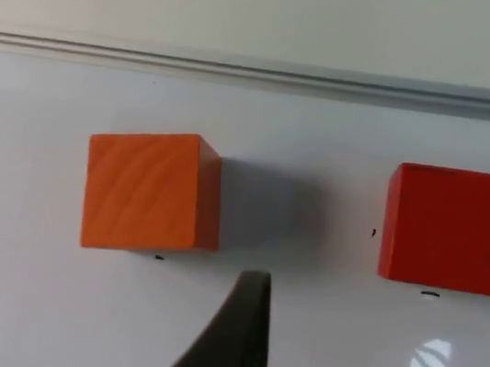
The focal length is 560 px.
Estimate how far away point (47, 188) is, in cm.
30.5
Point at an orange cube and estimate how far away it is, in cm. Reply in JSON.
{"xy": [152, 192], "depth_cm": 24.4}
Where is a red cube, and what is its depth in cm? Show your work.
Pixel: (450, 230)
Edges: (444, 288), (460, 169)
Apparent size = sqrt((460 - 444)^2 + (288 - 169)^2) = 120 px
Physical size: about 5.0 cm
Distance = focal length * physical size / apparent size = 560 * 5.0 / 120 = 23.3 cm
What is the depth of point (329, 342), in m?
0.276
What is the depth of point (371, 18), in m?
0.315
